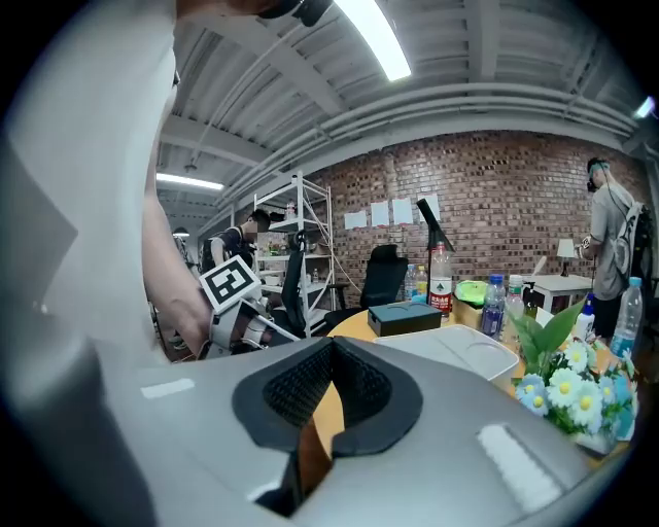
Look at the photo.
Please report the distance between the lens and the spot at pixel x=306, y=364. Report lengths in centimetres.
7.6 centimetres
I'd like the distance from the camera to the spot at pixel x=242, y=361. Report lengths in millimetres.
63 millimetres
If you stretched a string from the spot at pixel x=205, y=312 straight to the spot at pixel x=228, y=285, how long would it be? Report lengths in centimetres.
4.5 centimetres
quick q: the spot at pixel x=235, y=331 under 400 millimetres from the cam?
yes
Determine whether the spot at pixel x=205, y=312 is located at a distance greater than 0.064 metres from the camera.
yes
